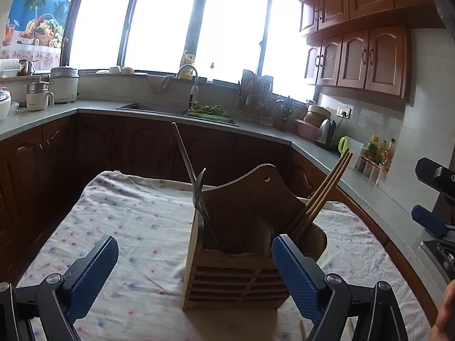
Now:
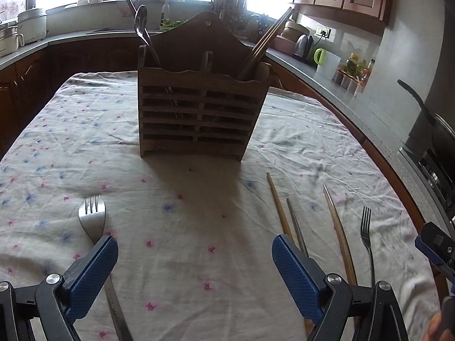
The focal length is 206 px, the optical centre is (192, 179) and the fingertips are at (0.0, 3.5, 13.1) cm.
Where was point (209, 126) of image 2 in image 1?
[255, 292]
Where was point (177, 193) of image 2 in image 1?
out of view
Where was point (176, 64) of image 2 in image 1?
[228, 226]
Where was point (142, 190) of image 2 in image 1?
out of view
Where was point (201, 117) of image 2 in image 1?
[250, 287]
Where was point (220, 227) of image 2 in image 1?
out of view
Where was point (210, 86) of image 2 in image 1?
[266, 265]
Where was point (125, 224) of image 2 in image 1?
out of view
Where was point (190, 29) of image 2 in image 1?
[246, 185]
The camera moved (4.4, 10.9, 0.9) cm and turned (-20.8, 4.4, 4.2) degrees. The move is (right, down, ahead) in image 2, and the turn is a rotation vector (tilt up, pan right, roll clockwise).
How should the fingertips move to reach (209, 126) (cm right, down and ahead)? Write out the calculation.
Match in image 1: (255, 292)
Lens distortion: too large to triangulate
Depth by eye ≈ 24.2 cm
Right of the camera ≈ 2.0 cm
Down from the camera ≈ -6.4 cm
From the fingertips = (right, down, depth) − fingertips = (2.0, -6.4, 24.2) − (0.0, 3.5, 13.1) = (2.0, -9.9, 11.1) cm
Between the fingers? no
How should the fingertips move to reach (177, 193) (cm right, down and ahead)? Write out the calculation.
Match in image 1: out of view, so can't triangulate
Depth by eye ≈ 22.4 cm
Right of the camera = (x − centre x) × depth ÷ focal length = (177 − 192) × 22.4 ÷ 206 = -1.6 cm
Down from the camera = (y − centre y) × depth ÷ focal length = (193 − 179) × 22.4 ÷ 206 = 1.5 cm
From the fingertips = (right, down, depth) − fingertips = (-1.6, 1.5, 22.4) − (0.0, 3.5, 13.1) = (-1.6, -2.0, 9.3) cm
Between the fingers? no
